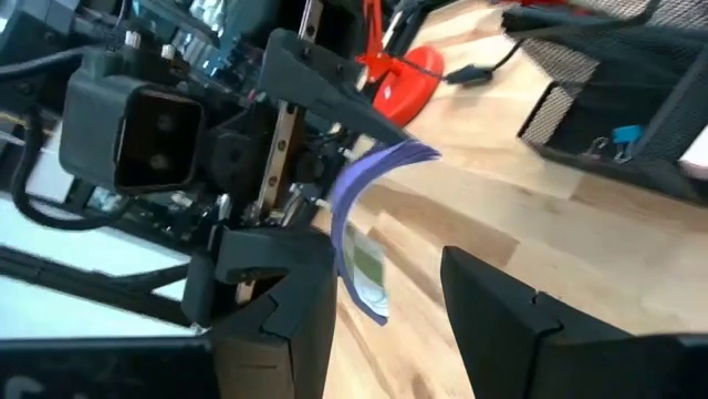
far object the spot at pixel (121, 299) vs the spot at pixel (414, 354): the spot at pixel (121, 299)
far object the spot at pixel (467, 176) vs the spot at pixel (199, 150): the spot at pixel (467, 176)
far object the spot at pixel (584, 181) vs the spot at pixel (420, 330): the spot at pixel (420, 330)
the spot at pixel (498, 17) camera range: 473 mm
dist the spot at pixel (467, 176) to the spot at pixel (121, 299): 598 mm
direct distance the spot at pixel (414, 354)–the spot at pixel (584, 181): 208 mm
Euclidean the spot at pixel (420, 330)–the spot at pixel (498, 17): 410 mm
